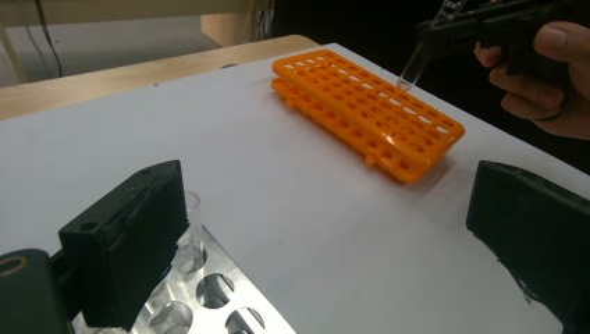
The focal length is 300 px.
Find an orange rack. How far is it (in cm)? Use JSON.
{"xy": [387, 124], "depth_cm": 34.9}
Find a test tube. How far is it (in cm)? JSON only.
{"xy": [445, 17], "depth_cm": 24.4}
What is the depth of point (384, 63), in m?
1.206
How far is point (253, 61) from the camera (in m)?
0.512
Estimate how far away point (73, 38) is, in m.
1.776
